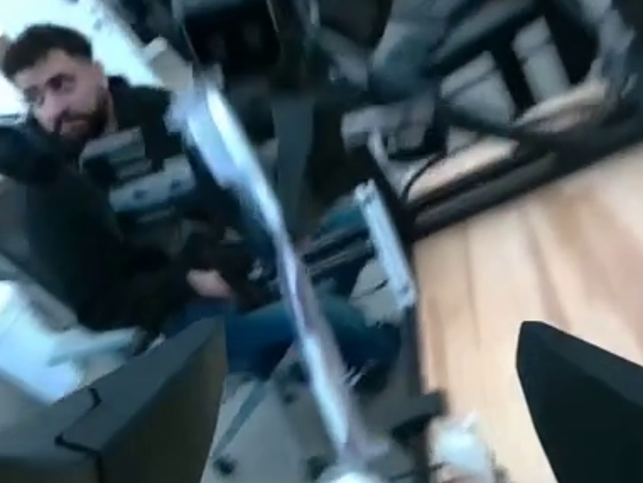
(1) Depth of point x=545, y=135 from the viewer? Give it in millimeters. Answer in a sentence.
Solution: Relative to the camera, point x=545, y=135 sits at a depth of 616 millimetres.
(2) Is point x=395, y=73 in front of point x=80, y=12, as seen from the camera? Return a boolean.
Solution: true
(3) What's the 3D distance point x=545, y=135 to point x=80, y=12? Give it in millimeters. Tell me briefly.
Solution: Straight-line distance, point x=545, y=135 to point x=80, y=12: 4175 millimetres.
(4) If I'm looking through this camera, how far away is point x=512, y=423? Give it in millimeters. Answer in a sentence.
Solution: The camera's distance to point x=512, y=423 comes out to 454 millimetres.
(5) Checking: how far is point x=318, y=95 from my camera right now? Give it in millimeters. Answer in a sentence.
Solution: The distance from the camera to point x=318, y=95 is 257 millimetres.
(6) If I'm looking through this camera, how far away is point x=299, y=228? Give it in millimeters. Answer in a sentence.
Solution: Point x=299, y=228 lies at roughly 224 millimetres from the camera.
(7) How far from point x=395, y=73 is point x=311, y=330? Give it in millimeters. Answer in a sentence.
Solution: From point x=311, y=330 to point x=395, y=73 it is 134 millimetres.
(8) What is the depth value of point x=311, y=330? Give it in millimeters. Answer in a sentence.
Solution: By my estimate, point x=311, y=330 is 245 millimetres from the camera.
